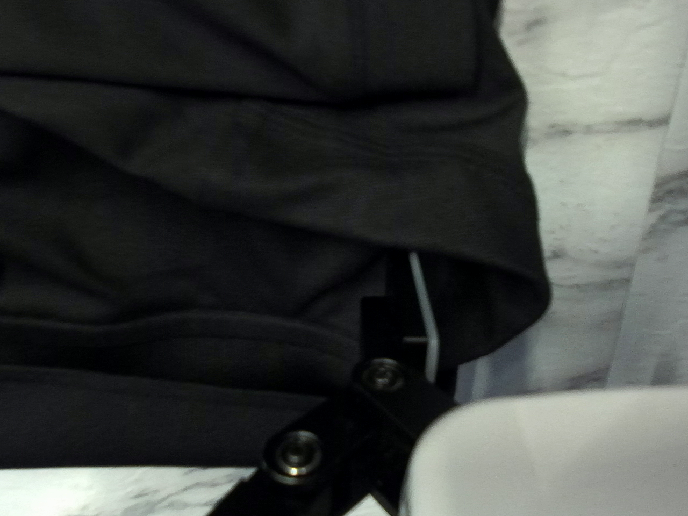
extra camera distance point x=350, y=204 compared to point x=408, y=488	7 cm
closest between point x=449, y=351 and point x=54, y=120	point x=54, y=120
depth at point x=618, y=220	20 cm
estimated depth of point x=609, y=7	18 cm
